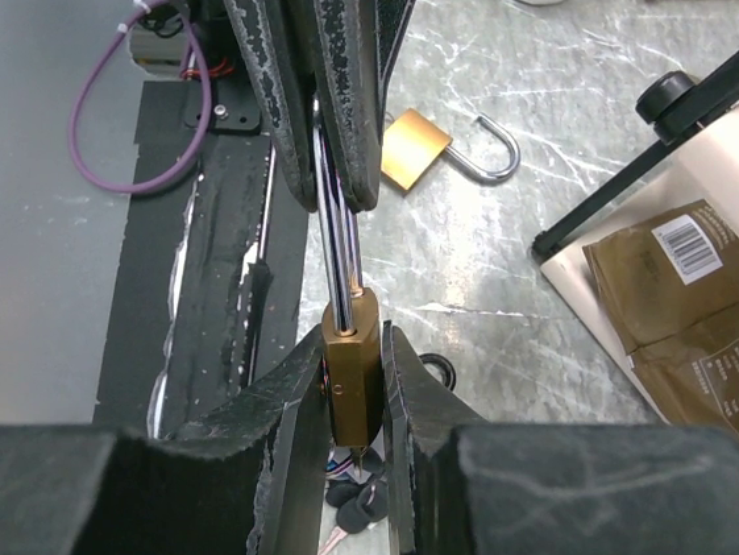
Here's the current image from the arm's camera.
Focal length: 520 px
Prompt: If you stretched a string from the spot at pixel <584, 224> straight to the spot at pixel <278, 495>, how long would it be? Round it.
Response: About 44 centimeters

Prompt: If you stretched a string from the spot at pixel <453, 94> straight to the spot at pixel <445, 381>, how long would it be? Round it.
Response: About 27 centimeters

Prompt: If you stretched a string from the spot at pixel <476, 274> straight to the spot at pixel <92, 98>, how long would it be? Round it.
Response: About 39 centimeters

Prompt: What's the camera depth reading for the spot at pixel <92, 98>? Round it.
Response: About 48 centimeters

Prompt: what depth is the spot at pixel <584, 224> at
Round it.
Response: About 45 centimeters

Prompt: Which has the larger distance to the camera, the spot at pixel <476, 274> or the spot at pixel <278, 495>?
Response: The spot at pixel <476, 274>

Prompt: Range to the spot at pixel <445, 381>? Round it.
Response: About 42 centimeters

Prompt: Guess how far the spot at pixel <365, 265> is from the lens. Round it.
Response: About 45 centimeters

